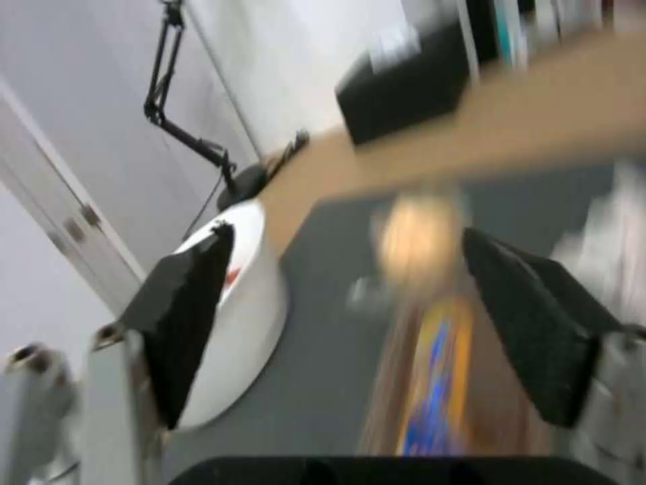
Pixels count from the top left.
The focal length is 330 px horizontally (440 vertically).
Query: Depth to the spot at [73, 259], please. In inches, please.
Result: 31.5in.
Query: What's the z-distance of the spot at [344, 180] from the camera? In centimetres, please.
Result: 58.0cm.
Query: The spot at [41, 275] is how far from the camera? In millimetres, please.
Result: 724mm.
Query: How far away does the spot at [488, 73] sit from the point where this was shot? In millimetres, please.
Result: 537mm.
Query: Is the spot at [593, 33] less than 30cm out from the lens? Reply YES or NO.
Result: NO.
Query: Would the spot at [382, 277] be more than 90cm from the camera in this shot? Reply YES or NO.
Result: NO.
